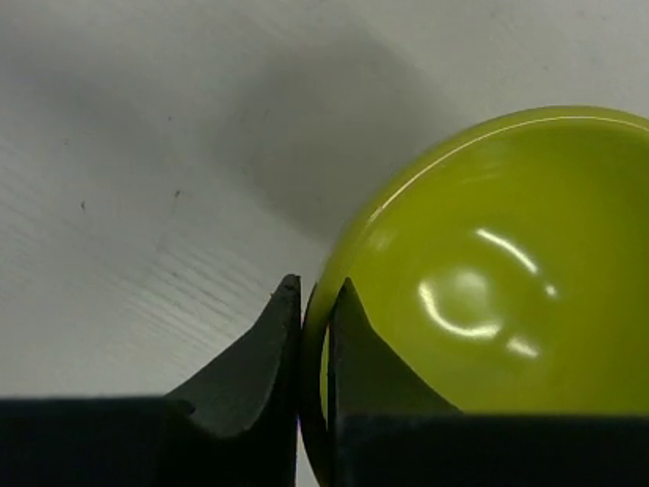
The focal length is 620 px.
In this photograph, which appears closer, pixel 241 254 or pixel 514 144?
pixel 514 144

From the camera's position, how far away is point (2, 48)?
178 millimetres

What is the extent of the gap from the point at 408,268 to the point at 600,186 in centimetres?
5.6

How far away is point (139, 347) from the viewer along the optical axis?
21.6 centimetres

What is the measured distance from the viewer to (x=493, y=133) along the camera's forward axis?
0.13 meters

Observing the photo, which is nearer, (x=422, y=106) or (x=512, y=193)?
(x=512, y=193)

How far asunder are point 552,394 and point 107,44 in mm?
169

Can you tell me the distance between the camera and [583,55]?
0.22 metres

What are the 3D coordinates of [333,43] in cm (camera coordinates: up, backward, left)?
(6.6, -20.0, -0.3)

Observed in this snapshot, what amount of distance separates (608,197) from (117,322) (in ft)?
0.52

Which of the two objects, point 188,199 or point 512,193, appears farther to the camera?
point 188,199

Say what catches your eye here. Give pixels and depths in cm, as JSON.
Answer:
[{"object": "bowl", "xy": [575, 278], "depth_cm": 17.5}]

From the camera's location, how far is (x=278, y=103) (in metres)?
0.20

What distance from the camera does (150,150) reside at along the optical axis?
0.646 ft

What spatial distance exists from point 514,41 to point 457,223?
0.09 m

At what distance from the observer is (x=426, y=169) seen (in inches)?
5.17

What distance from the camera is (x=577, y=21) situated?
219 millimetres

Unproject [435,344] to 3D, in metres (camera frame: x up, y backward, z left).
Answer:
(-0.030, -0.182, -0.033)
